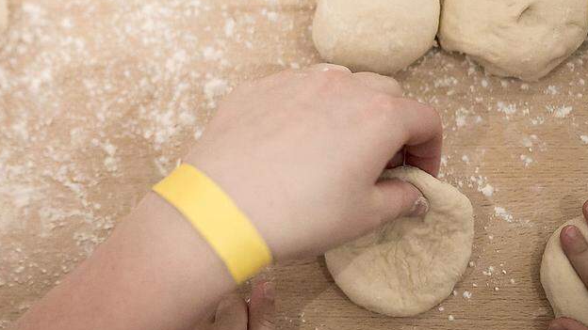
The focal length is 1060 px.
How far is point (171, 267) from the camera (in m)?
0.440
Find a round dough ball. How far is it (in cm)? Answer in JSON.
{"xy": [517, 16], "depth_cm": 54.4}
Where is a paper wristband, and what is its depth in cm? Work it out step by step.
Location: (217, 220)
Edges: (171, 172), (261, 269)
Apparent size = √((261 - 171)² + (269 - 172)²) = 132 px
True size ≈ 5.5 cm
Distance from the camera = focal length · true size / apparent size = 1060 · 5.5 / 132 = 44.2 cm
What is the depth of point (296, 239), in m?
0.447
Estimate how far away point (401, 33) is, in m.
0.545
